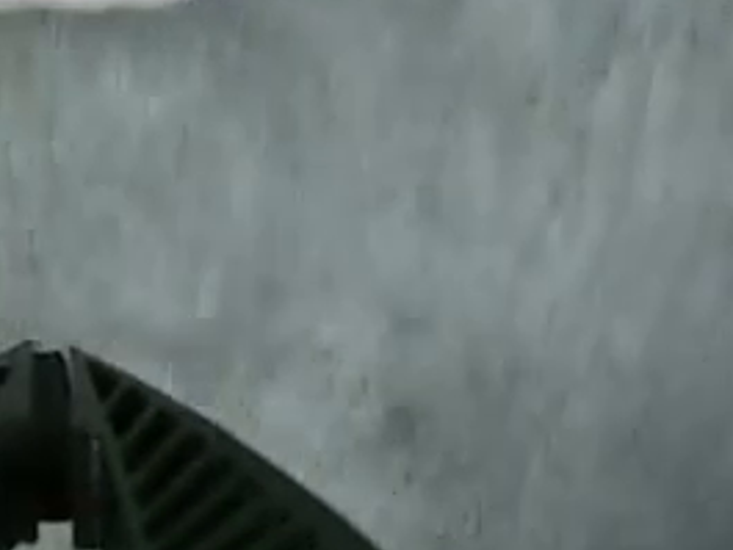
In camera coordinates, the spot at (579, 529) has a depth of 11 inches.
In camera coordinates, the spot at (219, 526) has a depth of 4 inches.
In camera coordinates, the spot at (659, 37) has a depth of 9 inches.
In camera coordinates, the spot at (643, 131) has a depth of 9 inches.
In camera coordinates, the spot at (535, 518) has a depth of 10 inches.
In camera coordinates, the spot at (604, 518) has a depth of 11 inches.
